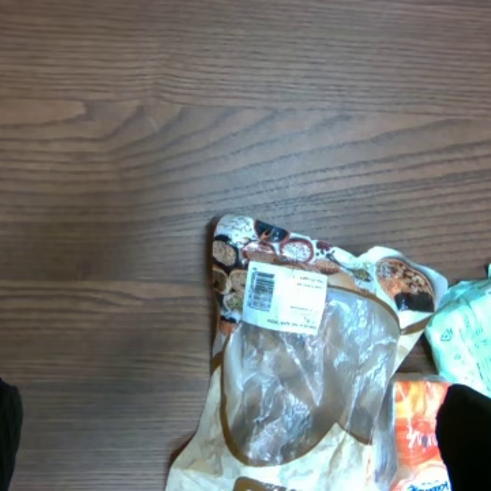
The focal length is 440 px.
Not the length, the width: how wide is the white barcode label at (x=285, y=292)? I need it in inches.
roughly 1.9 in
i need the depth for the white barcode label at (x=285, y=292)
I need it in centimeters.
Roughly 27.0 cm from the viewpoint.
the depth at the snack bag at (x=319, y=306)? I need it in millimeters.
It's about 270 mm away.
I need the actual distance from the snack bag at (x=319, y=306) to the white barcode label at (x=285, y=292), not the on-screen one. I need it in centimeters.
Around 2.2 cm, point to point.
